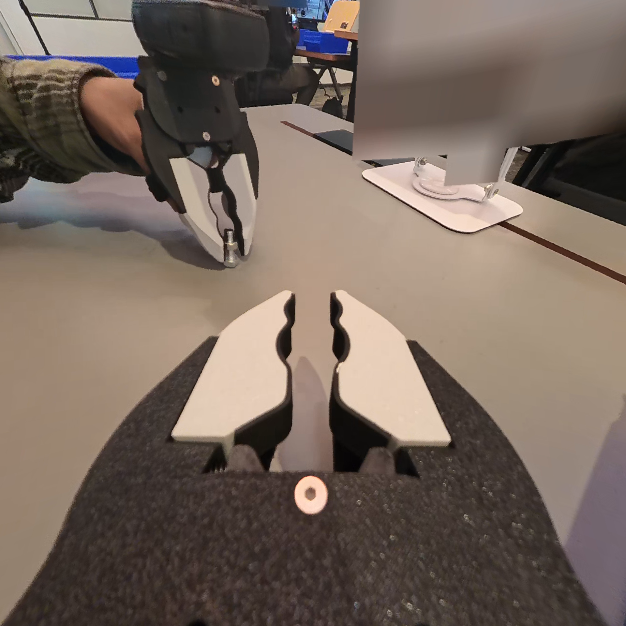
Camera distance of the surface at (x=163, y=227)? 31.9 centimeters.
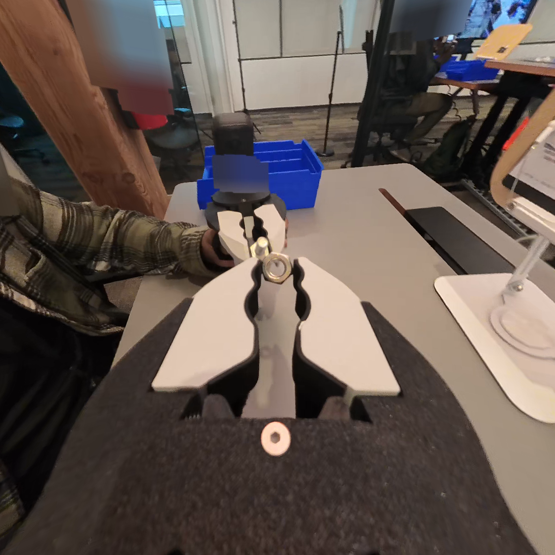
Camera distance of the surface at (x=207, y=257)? 36.6 centimeters.
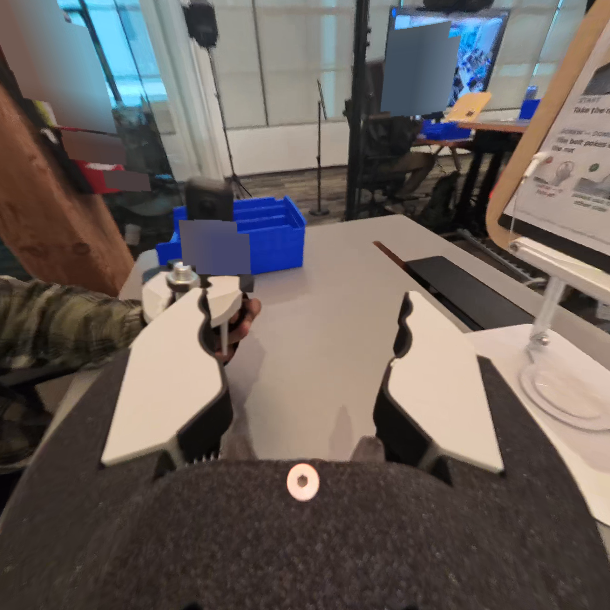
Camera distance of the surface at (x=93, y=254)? 66.1 centimeters.
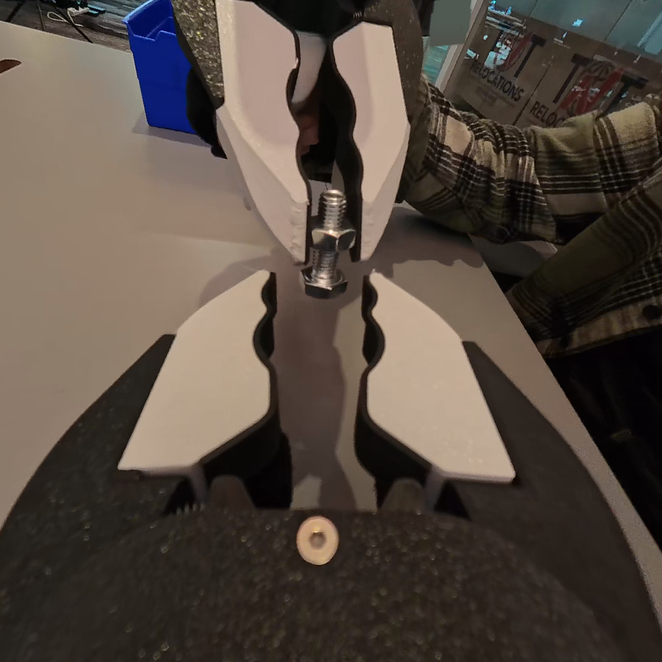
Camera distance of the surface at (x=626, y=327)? 30.4 centimeters.
